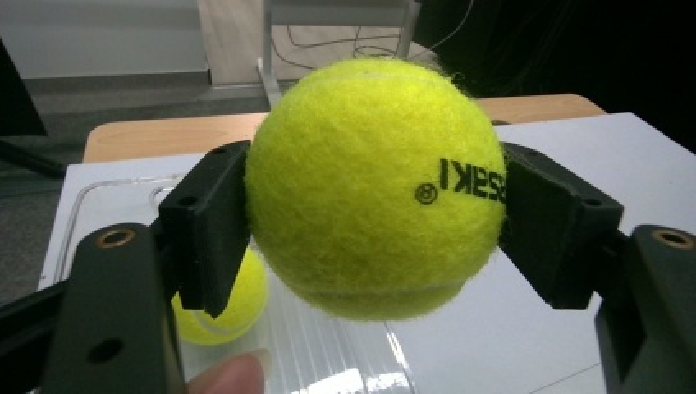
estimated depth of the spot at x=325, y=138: 7.8 centimeters
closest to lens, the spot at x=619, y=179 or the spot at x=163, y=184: the spot at x=163, y=184
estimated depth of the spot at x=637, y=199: 43.3 centimeters
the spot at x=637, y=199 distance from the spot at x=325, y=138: 50.6 centimeters
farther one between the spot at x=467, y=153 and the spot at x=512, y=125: the spot at x=512, y=125
